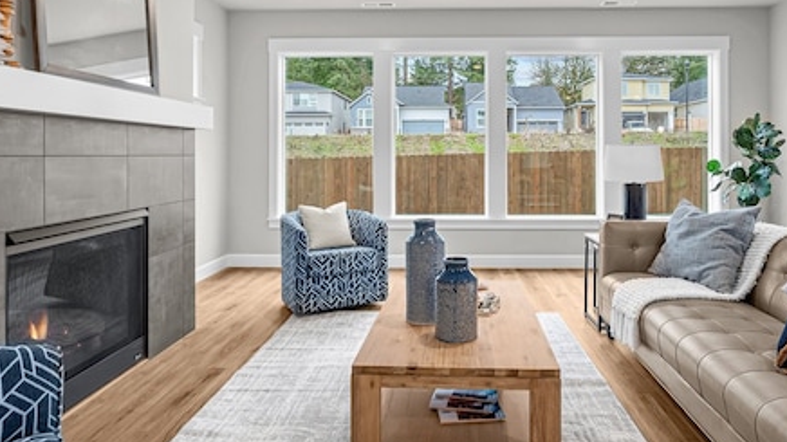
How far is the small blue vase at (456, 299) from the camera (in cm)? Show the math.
Edges: (457, 256), (455, 343)
Physical size ≈ 31.6 cm
Size in pixels = √((457 − 455)² + (343 − 256)²) = 87 px
Focal length ≈ 640 px
Depth = focal length × physical size ÷ size in pixels = 640 × 31.6 ÷ 87 = 232.5 cm
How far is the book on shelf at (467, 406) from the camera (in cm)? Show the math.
Edges: (429, 407), (501, 407)
Physical size ≈ 27.9 cm
Size in pixels = 501 − 429 = 72 px
Depth = focal length × physical size ÷ size in pixels = 640 × 27.9 ÷ 72 = 248.0 cm
